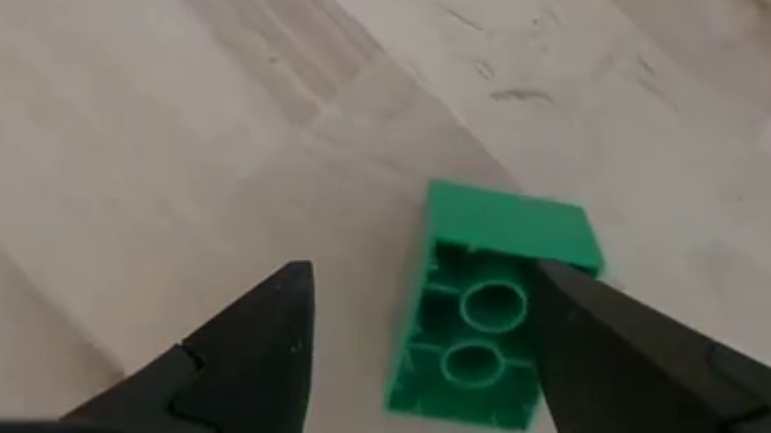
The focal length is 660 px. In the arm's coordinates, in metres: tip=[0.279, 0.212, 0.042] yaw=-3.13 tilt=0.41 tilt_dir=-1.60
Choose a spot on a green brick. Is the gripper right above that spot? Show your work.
Green brick: at (485, 330)
Going straight down, the gripper lands at: (402, 269)
Error right in the picture ~ 0.017 m
Error up in the picture ~ -0.012 m
Picture right, in the arm's axes = (cos(yaw), sin(yaw)) = (cos(-3.13), sin(-3.13)) = (-1.000, -0.012)
Picture up, in the arm's axes = (-sin(yaw), cos(yaw)) = (0.012, -1.000)
Move = error right * picture right + error up * picture up = 0.017 * (-1.000, -0.012) + (-0.012) * (0.012, -1.000) = (-0.017, 0.012) m
Target = tip + move = (0.279, 0.212) + (-0.017, 0.012) = (0.262, 0.224) m
Distance to move = sqrt((-0.017)**2 + 0.012**2) = 0.021 m
Lined up (within 0.02 m)? 0.021 >= 0.02, so no
